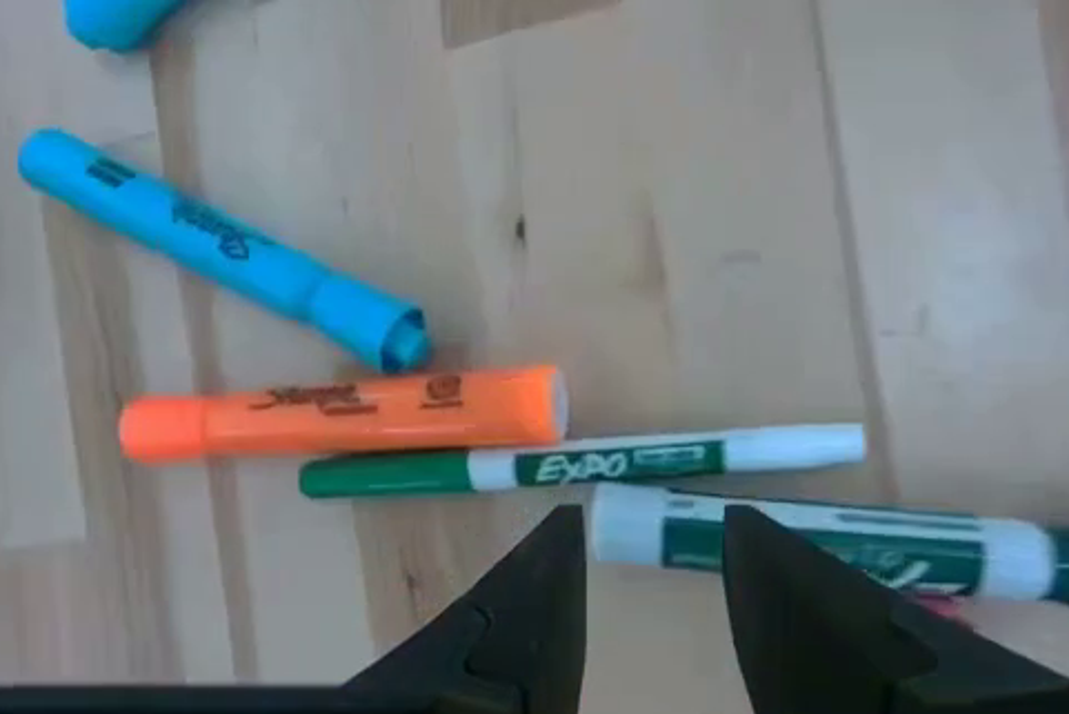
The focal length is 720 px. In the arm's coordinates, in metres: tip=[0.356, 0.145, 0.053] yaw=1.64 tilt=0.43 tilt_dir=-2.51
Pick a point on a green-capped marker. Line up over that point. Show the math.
Green-capped marker: pixel (883, 546)
Going straight down, the gripper lands at: (687, 490)
Gap right in the picture ≈ 0.040 m
Gap up in the picture ≈ -0.010 m
Picture right, in the arm's axes = (cos(yaw), sin(yaw)) = (cos(1.64), sin(1.64)) = (-0.069, 0.998)
Picture up, in the arm's axes = (-sin(yaw), cos(yaw)) = (-0.998, -0.069)
Move = gap right · picture right + gap up · picture up = 0.040 · (-0.069, 0.998) + (-0.010) · (-0.998, -0.069) = (0.007, 0.041) m
Target = tip + move = (0.356, 0.145) + (0.007, 0.041) = (0.363, 0.186) m
Distance to move = √(0.007² + 0.041²) = 0.042 m
Lined up before the move (within 0.02 m)? 0.042 ≥ 0.02, so no
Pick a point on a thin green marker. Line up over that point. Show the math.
Thin green marker: pixel (583, 465)
Going straight down, the gripper lands at: (687, 490)
Gap right in the picture ≈ -0.024 m
Gap up in the picture ≈ 0.005 m
Picture right, in the arm's axes = (cos(yaw), sin(yaw)) = (cos(1.64), sin(1.64)) = (-0.069, 0.998)
Picture up, in the arm's axes = (-sin(yaw), cos(yaw)) = (-0.998, -0.069)
Move = gap right · picture right + gap up · picture up = -0.024 · (-0.069, 0.998) + 0.005 · (-0.998, -0.069) = (-0.003, -0.024) m
Target = tip + move = (0.356, 0.145) + (-0.003, -0.024) = (0.353, 0.121) m
Distance to move = √((-0.003)² + (-0.024)²) = 0.024 m
Lined up before the move (within 0.02 m)? 0.024 ≥ 0.02, so no
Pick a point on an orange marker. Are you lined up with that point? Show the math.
Orange marker: pixel (345, 417)
Going straight down, the gripper lands at: (687, 490)
Gap right in the picture ≈ -0.080 m
Gap up in the picture ≈ 0.016 m
Picture right, in the arm's axes = (cos(yaw), sin(yaw)) = (cos(1.64), sin(1.64)) = (-0.069, 0.998)
Picture up, in the arm's axes = (-sin(yaw), cos(yaw)) = (-0.998, -0.069)
Move = gap right · picture right + gap up · picture up = -0.080 · (-0.069, 0.998) + 0.016 · (-0.998, -0.069) = (-0.010, -0.081) m
Target = tip + move = (0.356, 0.145) + (-0.010, -0.081) = (0.346, 0.064) m
Distance to move = √((-0.010)² + (-0.081)²) = 0.082 m
Lined up (within 0.02 m)? 0.082 ≥ 0.02, so no
